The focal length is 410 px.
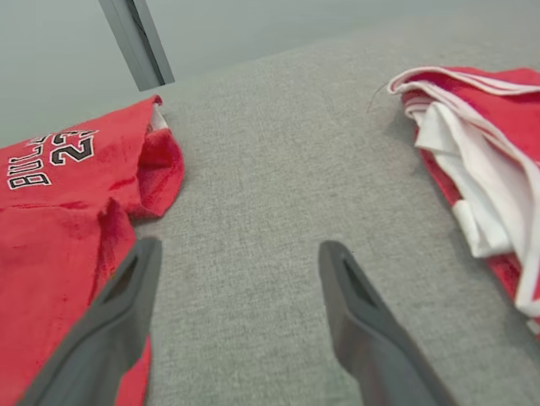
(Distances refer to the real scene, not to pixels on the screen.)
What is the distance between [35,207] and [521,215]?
204 mm

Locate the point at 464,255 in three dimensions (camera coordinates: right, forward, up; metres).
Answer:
(0.075, 0.161, -0.020)

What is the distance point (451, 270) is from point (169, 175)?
5.95 inches

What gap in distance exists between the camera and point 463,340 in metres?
0.136

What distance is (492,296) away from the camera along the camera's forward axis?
0.146 metres

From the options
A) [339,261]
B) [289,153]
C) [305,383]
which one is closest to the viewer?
[339,261]

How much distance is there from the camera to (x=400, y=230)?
0.175 m

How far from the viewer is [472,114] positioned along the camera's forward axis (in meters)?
0.178

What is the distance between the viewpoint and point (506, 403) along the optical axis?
120 millimetres

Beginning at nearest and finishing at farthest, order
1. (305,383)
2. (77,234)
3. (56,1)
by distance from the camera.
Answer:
(305,383) < (77,234) < (56,1)

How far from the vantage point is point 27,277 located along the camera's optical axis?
0.553 feet

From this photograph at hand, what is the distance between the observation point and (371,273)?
6.36 inches

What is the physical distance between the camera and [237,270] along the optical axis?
173mm

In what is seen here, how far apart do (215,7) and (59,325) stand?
1.914 ft

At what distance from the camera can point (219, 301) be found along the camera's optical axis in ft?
0.534

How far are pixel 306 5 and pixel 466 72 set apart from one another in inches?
19.13

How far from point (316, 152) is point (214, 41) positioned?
49.7 centimetres

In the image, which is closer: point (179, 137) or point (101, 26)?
point (179, 137)

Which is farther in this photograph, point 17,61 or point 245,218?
point 17,61

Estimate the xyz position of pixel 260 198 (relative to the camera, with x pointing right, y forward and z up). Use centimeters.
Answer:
(-0.5, 20.7, 0.3)

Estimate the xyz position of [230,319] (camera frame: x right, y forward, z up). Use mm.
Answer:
(-16, 156, -46)

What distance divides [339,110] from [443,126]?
0.086 metres

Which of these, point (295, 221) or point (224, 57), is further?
point (224, 57)
